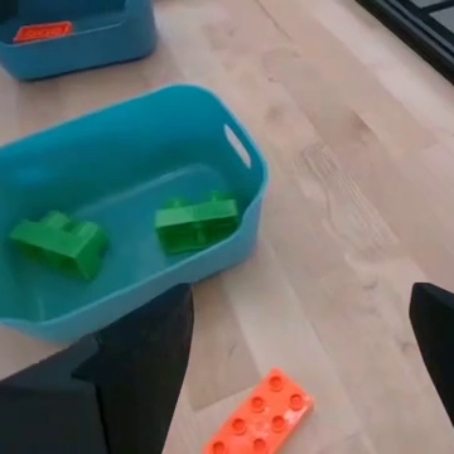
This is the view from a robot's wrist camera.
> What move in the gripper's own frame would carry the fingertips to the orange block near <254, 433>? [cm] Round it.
2 cm to the left, 13 cm down and 8 cm forward.
